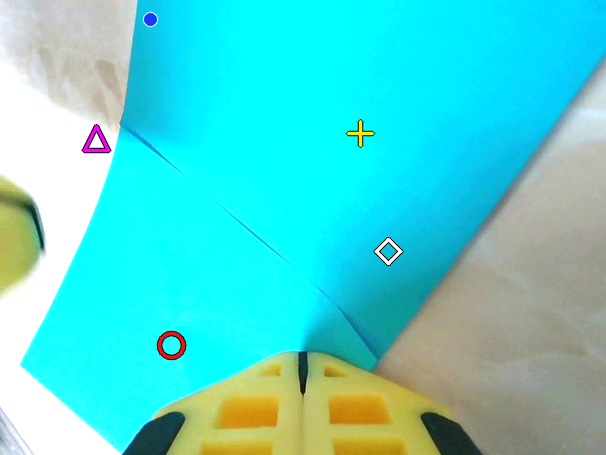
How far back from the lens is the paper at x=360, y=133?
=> around 71 millimeters
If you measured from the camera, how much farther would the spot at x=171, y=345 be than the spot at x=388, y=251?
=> around 47 millimeters
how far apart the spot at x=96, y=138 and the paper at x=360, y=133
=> around 95 millimeters
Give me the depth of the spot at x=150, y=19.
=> around 95 millimeters
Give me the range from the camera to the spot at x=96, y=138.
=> around 121 millimeters
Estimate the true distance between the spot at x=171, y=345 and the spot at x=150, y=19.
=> around 95 millimeters
